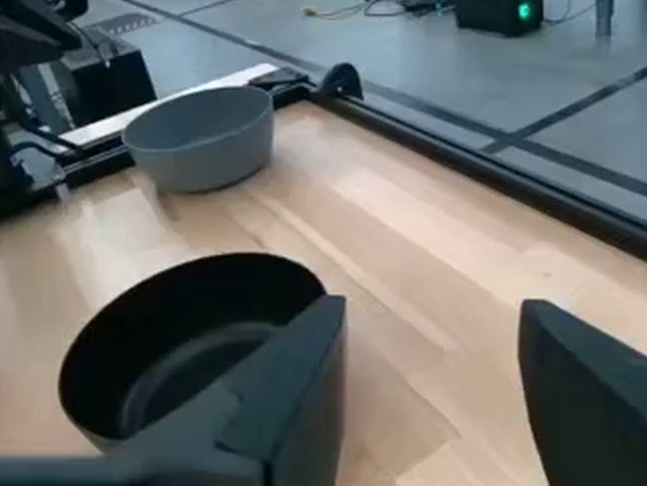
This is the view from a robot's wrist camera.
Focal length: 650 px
Which one is closer up, the surface at <478, 76> or the surface at <186, 154>?
A) the surface at <186, 154>
B) the surface at <478, 76>
A
Tell which is farther away: the surface at <632, 74> or the surface at <214, 301>.
A) the surface at <632, 74>
B) the surface at <214, 301>
A
Estimate depth: the surface at <305, 467>.
A) 7.2 centimeters
B) 14.2 centimeters
A
please estimate depth for the surface at <393, 4>
A) 459.7 centimeters
B) 118.3 centimeters
C) 233.2 centimeters
A
Please report the distance between the lens and the surface at <106, 257>.
A) 59.8 centimeters
B) 98.5 centimeters
A
